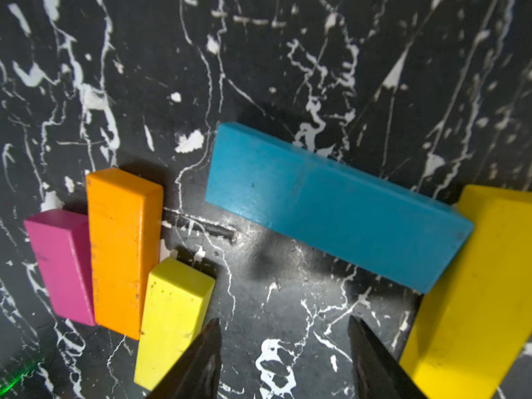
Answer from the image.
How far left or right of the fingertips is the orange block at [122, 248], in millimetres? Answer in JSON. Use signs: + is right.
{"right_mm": -79}
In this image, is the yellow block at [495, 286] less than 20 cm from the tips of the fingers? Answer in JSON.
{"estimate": true}
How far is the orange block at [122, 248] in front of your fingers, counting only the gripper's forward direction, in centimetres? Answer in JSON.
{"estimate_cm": 2.2}
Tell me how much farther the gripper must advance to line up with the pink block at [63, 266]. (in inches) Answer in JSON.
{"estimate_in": 1.1}
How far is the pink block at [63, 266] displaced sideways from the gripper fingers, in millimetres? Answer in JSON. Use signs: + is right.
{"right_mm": -120}
